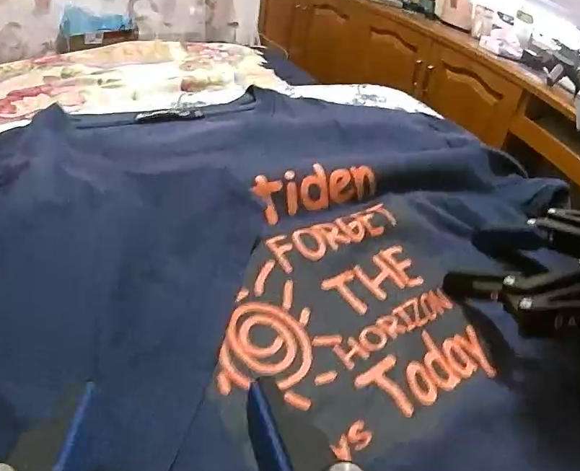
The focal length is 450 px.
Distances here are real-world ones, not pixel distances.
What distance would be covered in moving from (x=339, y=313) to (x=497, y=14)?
1.784 m

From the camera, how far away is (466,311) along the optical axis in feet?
0.854

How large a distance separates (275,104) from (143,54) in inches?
42.28

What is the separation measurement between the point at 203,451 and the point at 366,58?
5.858ft

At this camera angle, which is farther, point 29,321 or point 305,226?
point 305,226

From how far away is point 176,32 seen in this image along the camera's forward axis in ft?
6.551

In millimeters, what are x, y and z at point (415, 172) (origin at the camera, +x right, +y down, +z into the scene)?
(102, -50, 342)

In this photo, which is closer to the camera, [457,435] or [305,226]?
[457,435]

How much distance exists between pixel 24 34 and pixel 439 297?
6.738 ft

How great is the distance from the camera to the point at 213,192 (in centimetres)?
25.5

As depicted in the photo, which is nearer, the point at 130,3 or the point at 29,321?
the point at 29,321

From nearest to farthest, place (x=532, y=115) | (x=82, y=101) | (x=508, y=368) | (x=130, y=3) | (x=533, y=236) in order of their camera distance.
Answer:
(x=508, y=368), (x=533, y=236), (x=82, y=101), (x=532, y=115), (x=130, y=3)

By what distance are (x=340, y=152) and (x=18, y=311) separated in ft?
0.887

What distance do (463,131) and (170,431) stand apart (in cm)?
44.7

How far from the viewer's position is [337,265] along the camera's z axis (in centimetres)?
25.7

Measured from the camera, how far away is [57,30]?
1.678 m

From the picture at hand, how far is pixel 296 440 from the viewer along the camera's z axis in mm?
84

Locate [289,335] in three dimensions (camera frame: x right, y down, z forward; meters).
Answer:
(0.001, 0.049, 0.217)

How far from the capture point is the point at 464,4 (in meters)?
1.505

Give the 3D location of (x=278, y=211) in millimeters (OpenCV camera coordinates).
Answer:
(-7, -15, 286)

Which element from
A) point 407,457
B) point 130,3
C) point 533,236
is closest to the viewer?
point 407,457

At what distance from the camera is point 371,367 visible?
0.689 feet

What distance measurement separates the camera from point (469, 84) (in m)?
1.347
